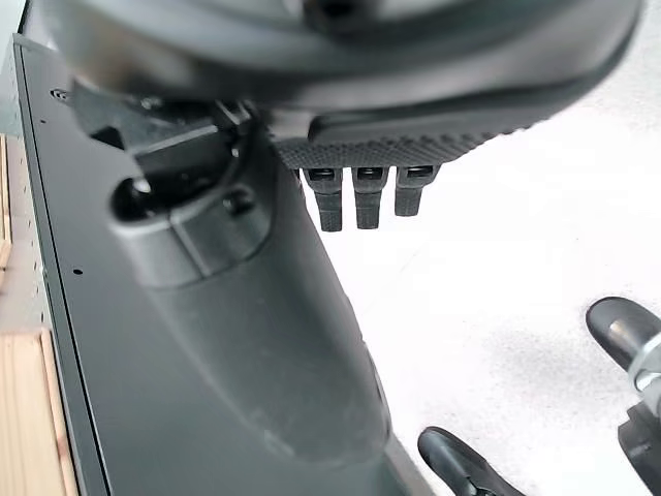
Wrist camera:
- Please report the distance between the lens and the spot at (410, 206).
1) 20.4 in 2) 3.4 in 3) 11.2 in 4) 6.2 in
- 4
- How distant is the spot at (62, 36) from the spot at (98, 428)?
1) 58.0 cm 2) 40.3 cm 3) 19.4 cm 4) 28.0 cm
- 2
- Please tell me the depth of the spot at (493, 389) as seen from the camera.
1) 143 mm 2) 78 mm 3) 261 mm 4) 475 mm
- 4
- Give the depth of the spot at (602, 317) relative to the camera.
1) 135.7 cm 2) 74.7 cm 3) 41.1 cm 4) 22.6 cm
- 3
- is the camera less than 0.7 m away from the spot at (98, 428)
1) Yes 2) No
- 1
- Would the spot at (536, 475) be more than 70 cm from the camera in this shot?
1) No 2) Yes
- 1
